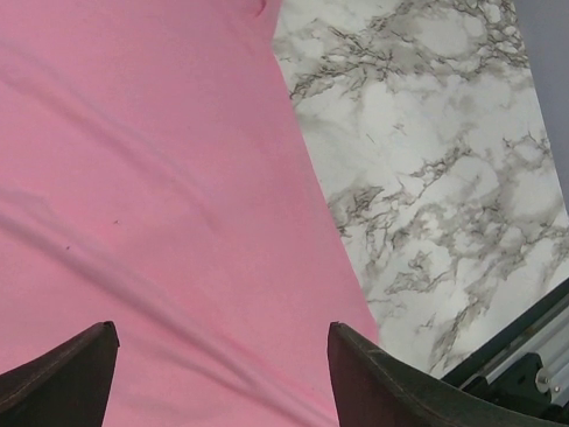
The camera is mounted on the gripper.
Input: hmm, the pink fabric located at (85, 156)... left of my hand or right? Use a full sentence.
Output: Compared with the jaws, the pink fabric located at (85, 156) is off to the left.
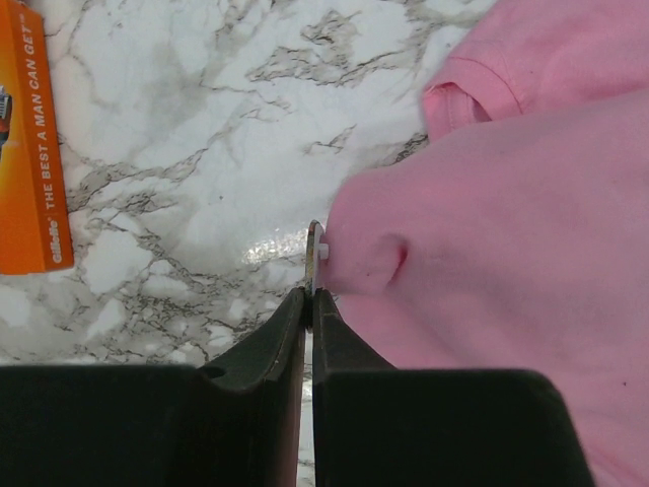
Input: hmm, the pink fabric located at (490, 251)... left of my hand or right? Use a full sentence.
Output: Compared with the jaws, the pink fabric located at (490, 251) is off to the right.
